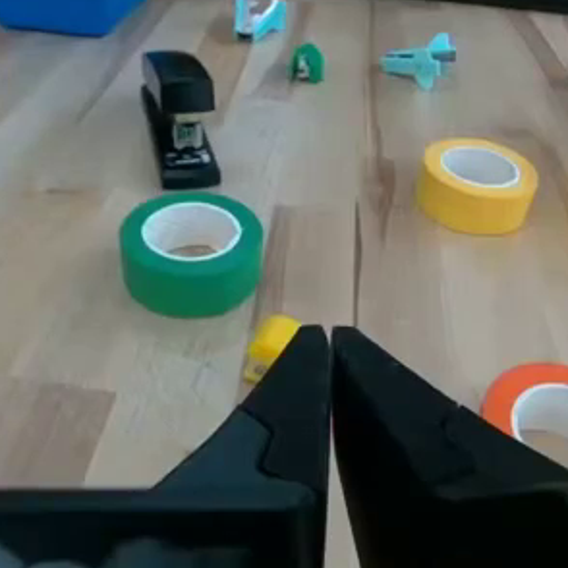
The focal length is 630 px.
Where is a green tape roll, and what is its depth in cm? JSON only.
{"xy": [190, 234], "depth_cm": 29.8}
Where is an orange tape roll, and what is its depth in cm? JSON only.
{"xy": [549, 398], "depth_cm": 22.4}
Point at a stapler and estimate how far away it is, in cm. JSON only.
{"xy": [176, 91], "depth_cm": 32.2}
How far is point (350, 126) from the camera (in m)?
0.42
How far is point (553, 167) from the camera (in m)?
0.39
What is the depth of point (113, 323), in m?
0.26
